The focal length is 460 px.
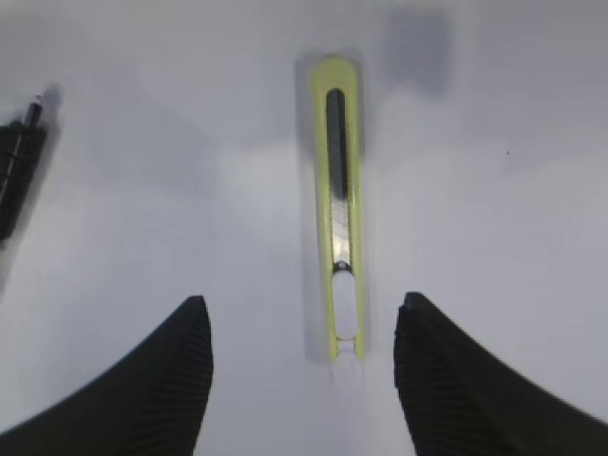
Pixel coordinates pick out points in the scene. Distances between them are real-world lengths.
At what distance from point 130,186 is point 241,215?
0.042 m

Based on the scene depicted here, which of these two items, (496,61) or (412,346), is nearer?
(412,346)

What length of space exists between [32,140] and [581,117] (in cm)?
19.0

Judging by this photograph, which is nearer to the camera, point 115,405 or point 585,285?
point 115,405

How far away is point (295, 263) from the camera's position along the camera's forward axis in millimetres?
186

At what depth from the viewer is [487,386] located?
77 mm

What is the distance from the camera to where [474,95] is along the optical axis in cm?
16.4

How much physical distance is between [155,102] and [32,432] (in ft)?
0.393

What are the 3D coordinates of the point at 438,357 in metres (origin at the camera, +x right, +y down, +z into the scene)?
(0.025, 0.028, 0.088)

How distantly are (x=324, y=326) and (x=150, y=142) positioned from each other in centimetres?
10.1

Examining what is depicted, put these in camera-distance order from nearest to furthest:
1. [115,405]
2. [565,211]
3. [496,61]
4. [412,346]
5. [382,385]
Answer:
[115,405] → [412,346] → [496,61] → [565,211] → [382,385]

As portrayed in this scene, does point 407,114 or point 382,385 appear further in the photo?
point 382,385

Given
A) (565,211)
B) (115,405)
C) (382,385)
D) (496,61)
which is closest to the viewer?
(115,405)

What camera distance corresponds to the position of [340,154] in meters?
0.163

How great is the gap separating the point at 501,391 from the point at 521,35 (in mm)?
127

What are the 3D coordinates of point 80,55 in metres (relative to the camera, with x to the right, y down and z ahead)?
(-0.075, -0.051, 0.157)

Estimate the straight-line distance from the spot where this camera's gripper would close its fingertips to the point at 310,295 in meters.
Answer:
0.071

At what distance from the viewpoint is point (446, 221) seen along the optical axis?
18.1 centimetres

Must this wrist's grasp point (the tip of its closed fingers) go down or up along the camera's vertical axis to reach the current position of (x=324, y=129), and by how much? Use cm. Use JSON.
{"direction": "up", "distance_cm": 5.3}

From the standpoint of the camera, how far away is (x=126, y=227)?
0.179 metres

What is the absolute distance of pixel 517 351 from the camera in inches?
7.99

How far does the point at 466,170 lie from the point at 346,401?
0.115 m

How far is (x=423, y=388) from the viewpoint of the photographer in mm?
98

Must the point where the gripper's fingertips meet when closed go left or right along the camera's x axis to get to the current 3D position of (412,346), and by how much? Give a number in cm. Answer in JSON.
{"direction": "right", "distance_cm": 2.5}

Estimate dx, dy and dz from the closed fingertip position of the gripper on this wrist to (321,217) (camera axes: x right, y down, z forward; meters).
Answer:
(0.007, -0.023, 0.053)

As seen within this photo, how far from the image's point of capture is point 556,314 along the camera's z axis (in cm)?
19.7

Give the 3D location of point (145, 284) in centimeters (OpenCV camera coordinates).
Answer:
(-6.4, 3.0, 18.8)
